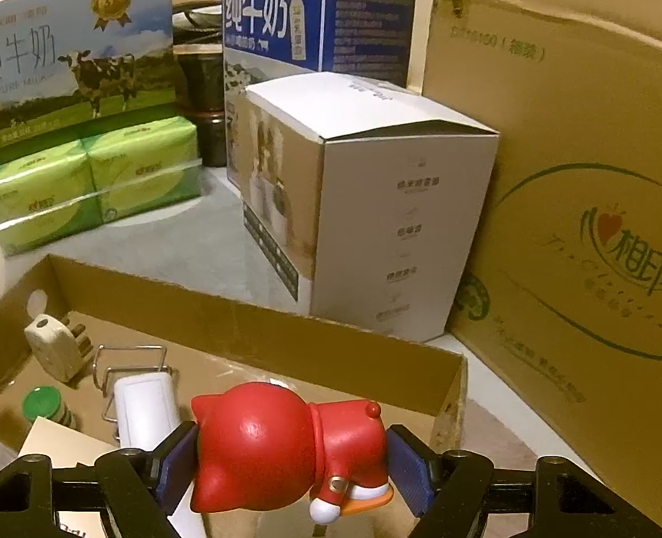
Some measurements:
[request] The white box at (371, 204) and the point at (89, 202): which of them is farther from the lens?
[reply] The point at (89, 202).
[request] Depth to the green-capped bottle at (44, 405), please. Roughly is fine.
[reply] 23 centimetres.
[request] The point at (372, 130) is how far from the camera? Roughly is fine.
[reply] 22 centimetres.
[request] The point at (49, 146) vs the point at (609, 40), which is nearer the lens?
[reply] The point at (609, 40).
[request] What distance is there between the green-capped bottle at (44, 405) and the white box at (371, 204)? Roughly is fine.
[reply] 24 centimetres.
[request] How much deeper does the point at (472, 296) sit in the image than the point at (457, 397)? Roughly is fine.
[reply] 10 centimetres.
